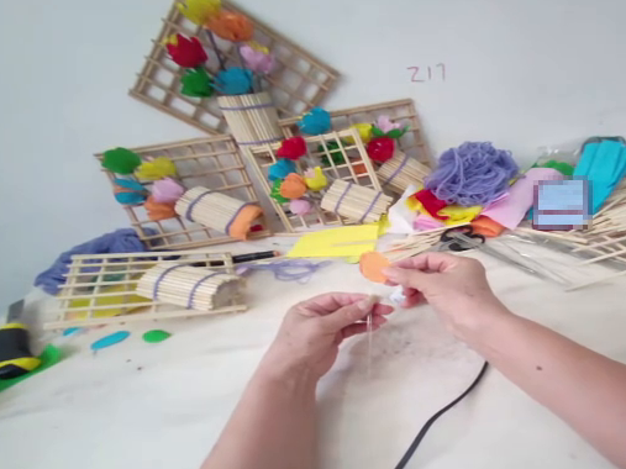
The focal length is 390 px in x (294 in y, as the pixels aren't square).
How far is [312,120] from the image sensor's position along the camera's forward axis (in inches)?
26.03

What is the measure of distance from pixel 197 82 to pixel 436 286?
0.553 metres

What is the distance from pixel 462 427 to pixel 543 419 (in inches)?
2.52

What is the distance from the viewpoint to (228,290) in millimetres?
559

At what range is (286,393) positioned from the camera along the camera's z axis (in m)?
0.291

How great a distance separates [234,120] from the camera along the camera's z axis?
2.318ft

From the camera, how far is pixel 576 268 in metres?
0.403

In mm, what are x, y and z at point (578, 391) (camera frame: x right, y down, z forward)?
(162, 128, 192)

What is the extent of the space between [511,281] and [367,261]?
0.668 feet

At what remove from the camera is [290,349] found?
12.28 inches

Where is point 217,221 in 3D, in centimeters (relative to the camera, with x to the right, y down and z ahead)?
(-14.5, -2.2, 71.7)

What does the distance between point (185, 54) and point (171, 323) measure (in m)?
0.468

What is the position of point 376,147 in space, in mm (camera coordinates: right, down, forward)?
(107, -185, 664)

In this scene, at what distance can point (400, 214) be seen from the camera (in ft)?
1.938

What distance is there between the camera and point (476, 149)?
594 millimetres

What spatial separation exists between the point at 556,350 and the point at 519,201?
0.418 metres

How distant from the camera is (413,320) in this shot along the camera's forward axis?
0.402m

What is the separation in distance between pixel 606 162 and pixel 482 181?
23.7cm
